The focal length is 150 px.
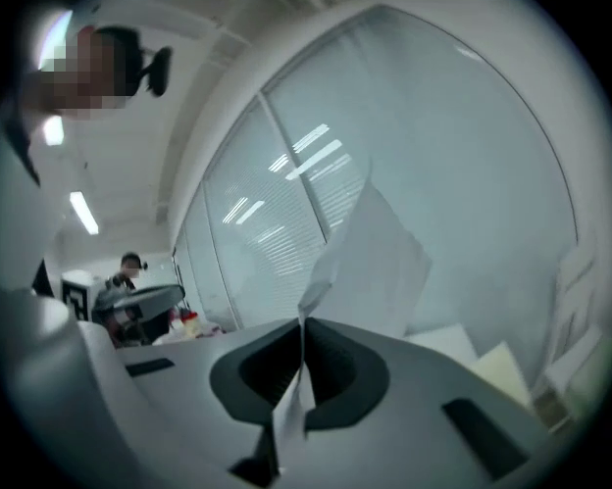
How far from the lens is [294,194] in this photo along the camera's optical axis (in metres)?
0.724

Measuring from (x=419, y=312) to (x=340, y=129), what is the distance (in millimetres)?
824

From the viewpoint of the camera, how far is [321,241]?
0.670 meters

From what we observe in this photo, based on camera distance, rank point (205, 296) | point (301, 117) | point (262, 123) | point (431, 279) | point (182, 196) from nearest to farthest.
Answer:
1. point (431, 279)
2. point (301, 117)
3. point (262, 123)
4. point (205, 296)
5. point (182, 196)

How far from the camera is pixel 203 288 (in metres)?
1.642

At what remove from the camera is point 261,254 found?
91.0 cm

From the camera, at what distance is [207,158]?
1.261m

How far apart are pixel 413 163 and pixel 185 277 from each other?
3218mm

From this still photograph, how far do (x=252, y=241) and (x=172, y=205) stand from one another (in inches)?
117.03

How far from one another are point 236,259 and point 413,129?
128.2cm

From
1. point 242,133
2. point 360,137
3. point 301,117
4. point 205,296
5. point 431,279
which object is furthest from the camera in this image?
point 205,296

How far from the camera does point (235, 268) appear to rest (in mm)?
1107

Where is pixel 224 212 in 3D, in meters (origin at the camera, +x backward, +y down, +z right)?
(-1.135, -0.271, -0.687)

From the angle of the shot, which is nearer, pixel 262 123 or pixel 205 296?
pixel 262 123

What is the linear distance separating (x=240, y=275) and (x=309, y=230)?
0.714 meters

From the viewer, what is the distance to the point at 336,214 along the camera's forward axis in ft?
2.038

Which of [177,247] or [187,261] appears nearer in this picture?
[187,261]

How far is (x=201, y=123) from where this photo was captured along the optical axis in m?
1.376

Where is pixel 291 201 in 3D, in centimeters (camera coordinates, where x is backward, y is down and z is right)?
(-73.9, -22.2, -7.3)

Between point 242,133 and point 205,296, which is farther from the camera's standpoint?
point 205,296

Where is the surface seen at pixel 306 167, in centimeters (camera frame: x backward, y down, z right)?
(-67.5, -38.0, 0.3)

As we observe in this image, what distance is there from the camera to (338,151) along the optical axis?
1.889ft

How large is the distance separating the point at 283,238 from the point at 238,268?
1.782 feet
